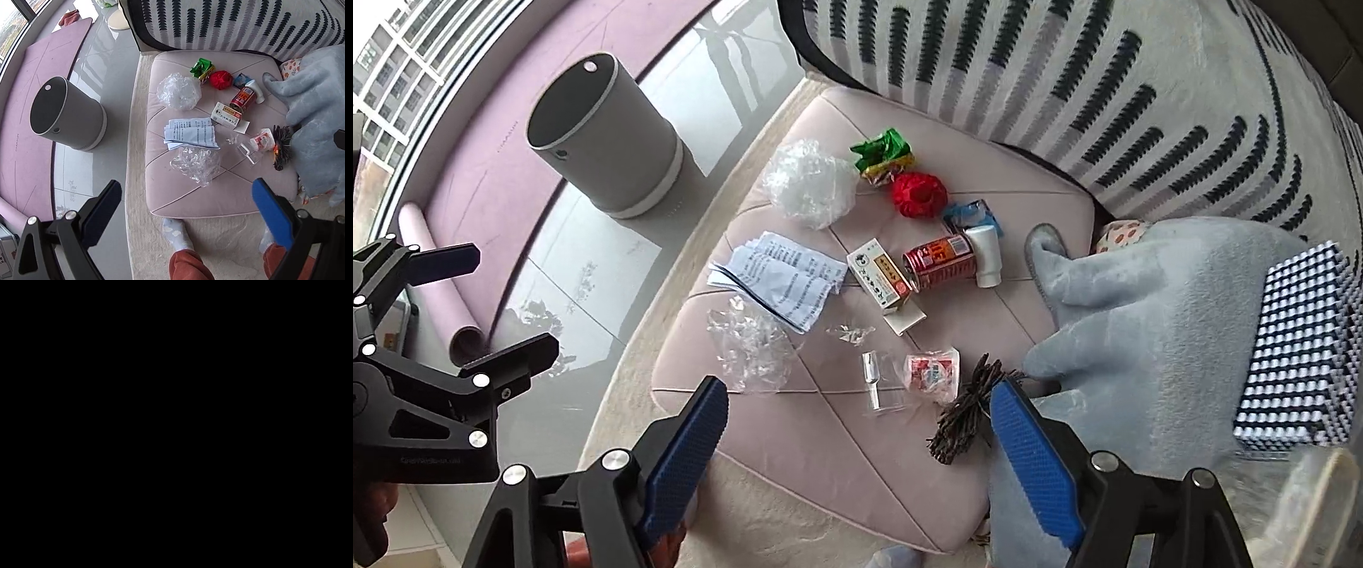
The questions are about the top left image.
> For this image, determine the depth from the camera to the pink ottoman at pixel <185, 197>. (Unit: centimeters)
Somewhere near 49.2 centimeters.
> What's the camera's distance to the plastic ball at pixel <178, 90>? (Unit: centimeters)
48.8 centimeters from the camera.
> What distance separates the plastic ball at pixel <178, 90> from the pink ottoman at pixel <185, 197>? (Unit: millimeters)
Roughly 336 millimeters in a straight line.
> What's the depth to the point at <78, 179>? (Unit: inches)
Roughly 26.0 inches from the viewpoint.
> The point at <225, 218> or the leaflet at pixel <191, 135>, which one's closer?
The leaflet at pixel <191, 135> is closer to the camera.
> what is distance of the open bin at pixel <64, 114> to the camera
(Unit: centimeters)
It's 42.5 centimeters away.
